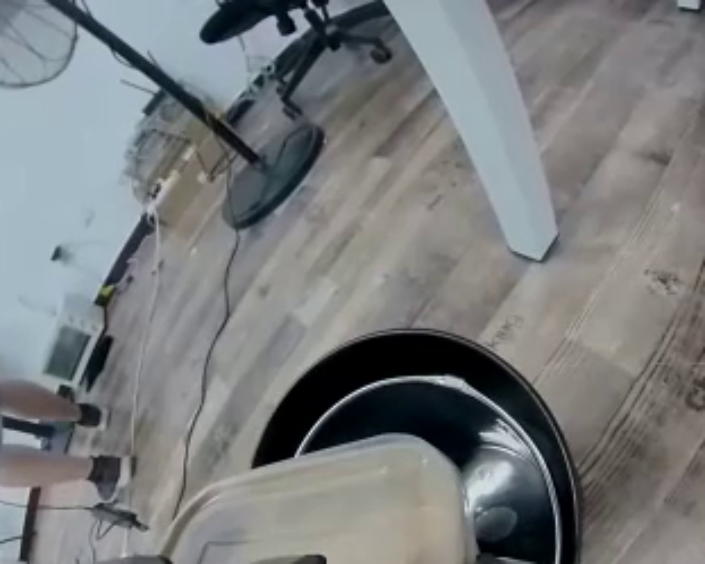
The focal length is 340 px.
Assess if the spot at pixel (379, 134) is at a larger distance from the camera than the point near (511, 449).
Yes
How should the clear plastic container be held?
Gently, by its sides
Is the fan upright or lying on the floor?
Upright on its base
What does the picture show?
A tilted view of a room with a wood-look floor, a clear plastic container in front of a round black object, a white table leg, a standing fan, an office chair and a person's legs at the left.
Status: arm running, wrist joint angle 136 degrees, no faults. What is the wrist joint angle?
136 degrees
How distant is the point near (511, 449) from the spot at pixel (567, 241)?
It's about 443 mm.
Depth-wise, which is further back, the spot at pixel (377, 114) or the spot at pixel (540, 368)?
I think the spot at pixel (377, 114).
